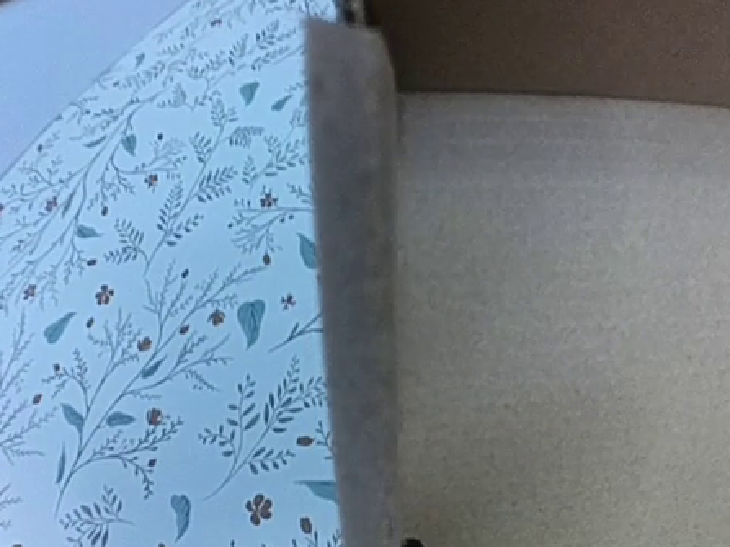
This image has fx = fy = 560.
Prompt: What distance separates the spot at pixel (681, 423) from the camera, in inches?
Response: 3.6 in

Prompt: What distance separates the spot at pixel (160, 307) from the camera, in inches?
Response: 14.6 in

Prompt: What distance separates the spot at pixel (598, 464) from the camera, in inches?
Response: 3.5 in

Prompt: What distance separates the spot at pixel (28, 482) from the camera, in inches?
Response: 12.5 in

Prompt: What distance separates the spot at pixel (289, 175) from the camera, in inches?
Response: 16.3 in

